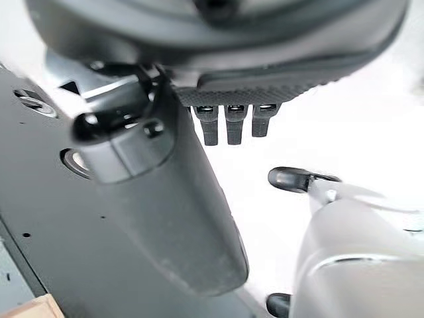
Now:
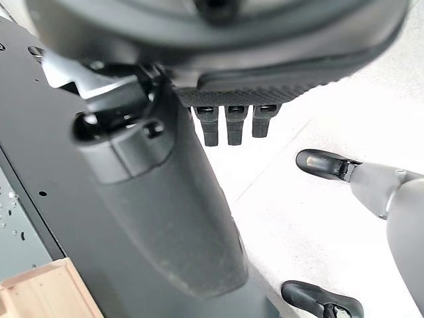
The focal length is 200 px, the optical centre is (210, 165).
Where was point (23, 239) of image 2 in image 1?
[9, 279]
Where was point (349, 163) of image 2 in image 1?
[313, 178]
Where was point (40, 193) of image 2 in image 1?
[23, 234]
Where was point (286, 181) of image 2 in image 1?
[260, 198]
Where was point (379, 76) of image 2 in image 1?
[328, 97]
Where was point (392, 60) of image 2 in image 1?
[338, 82]
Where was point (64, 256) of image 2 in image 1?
[46, 292]
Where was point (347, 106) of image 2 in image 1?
[305, 126]
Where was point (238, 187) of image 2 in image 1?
hidden
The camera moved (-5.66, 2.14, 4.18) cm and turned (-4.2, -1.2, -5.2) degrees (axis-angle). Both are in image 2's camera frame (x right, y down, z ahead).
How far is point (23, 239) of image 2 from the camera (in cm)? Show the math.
In image 1: (9, 279)
Lens distortion: small
With the camera's turn undone = (9, 279) rotated by (4.2, 1.2, 5.2) degrees = (16, 241)
Disparity in x = 16 - 23 = -7 px, too small to triangulate
Estimated depth: about 29.9 cm
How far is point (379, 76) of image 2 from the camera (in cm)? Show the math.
In image 1: (328, 97)
Lens distortion: small
With the camera's turn undone = (328, 97) rotated by (4.2, 1.2, 5.2) degrees = (344, 91)
Disparity in x = 344 - 379 = -35 px
Pixels from centre = 344 - 210 = 134 px
Depth = (focal length * move right - pixels from centre * move ahead) / disparity = (200 * (-5.66) - 134 * 4.18) / (-35) = (-1132 - 560.12) / (-35) = -1692.12 / (-35) = 48.3 cm
